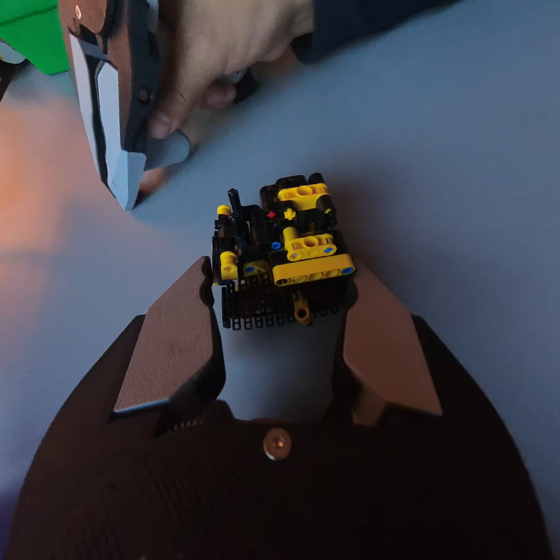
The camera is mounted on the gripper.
### How far back from the lens is the point at (87, 252)? [inches]
about 7.9 inches

### How far back from the lens is the point at (257, 404)? [inches]
about 5.5 inches

### How far back from the lens is the point at (151, 192)? [inches]
about 8.1 inches

### How far back from the lens is the point at (100, 174)? [inches]
about 7.3 inches

### How far back from the lens is the point at (332, 344)? [inches]
about 5.6 inches

### How far back from the lens is the point at (367, 216)? [inches]
about 6.3 inches

### Next, the distance between the point at (332, 344) and the point at (100, 174). [inches]
about 8.5 inches

### Tell me the distance from the viewpoint to the point at (235, 96). [inches]
about 8.2 inches

